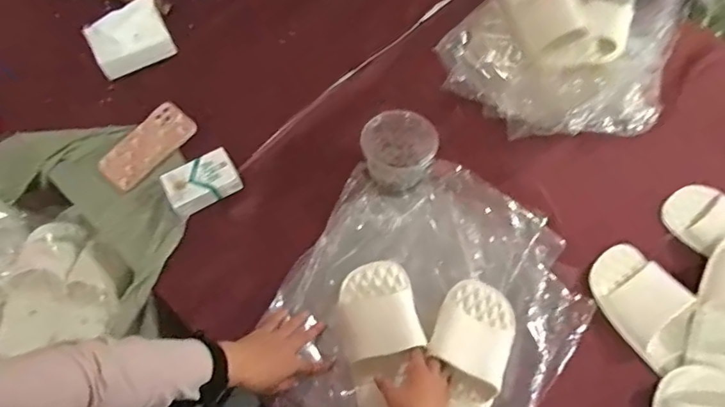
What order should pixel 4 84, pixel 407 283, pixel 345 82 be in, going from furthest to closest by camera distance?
pixel 4 84
pixel 345 82
pixel 407 283

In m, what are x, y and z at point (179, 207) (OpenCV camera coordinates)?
(-0.285, 0.006, 0.784)

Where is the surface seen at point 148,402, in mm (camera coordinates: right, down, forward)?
(-205, 191, 482)

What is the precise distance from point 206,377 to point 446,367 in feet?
1.039

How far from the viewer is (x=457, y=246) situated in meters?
0.754

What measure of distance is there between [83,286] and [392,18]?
70.5cm

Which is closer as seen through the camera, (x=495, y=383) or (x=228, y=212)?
(x=495, y=383)

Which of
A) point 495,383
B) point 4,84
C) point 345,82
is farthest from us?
point 4,84

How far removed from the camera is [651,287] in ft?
2.301

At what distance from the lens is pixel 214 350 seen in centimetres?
58.0

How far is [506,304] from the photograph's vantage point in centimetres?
73.3

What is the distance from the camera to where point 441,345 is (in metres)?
0.693

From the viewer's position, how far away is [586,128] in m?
0.816

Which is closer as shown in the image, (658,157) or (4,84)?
(658,157)

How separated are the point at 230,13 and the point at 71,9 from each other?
34.9 centimetres

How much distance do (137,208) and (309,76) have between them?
410 millimetres

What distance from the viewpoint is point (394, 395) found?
611 mm

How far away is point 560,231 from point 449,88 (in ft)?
0.973

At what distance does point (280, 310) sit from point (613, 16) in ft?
2.431

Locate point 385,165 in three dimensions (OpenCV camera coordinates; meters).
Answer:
(0.035, -0.059, 0.782)

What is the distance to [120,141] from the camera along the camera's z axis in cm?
83.1

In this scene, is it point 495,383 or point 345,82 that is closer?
point 495,383

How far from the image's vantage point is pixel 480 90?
0.844 meters
